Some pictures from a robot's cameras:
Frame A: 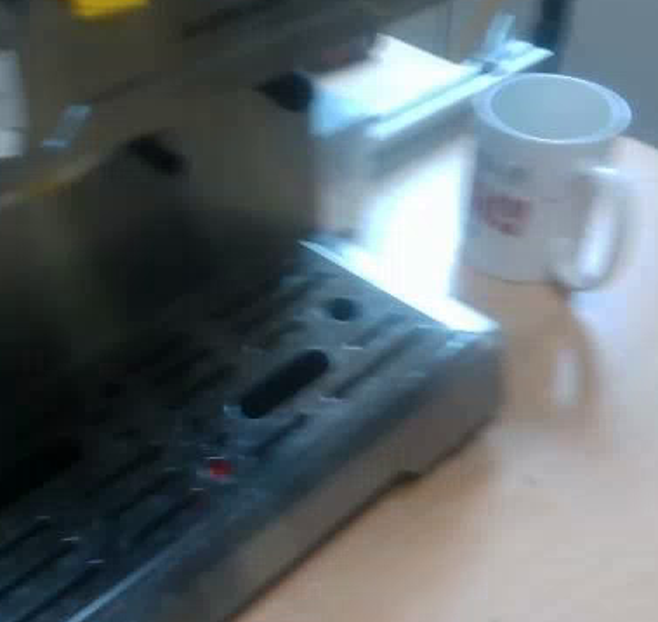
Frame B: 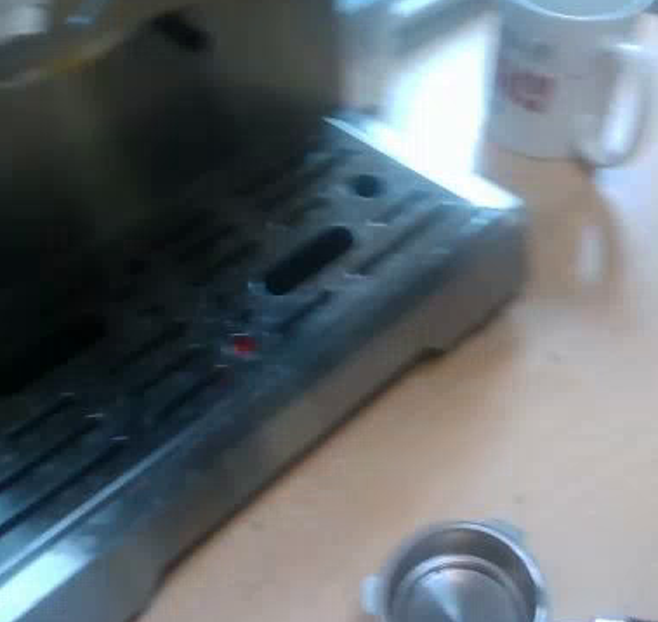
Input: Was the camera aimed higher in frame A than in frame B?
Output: Yes.
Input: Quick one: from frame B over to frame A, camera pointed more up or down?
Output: Up.
